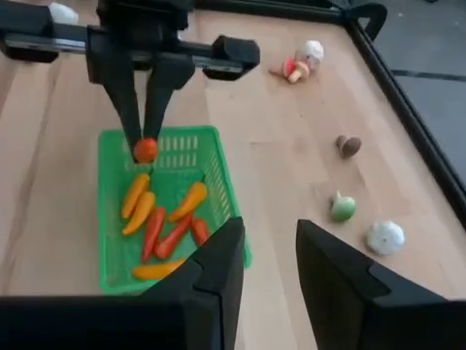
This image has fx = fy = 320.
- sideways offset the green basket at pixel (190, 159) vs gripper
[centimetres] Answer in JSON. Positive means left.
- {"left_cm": 6.9}
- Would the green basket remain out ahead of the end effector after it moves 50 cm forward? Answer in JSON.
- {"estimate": false}
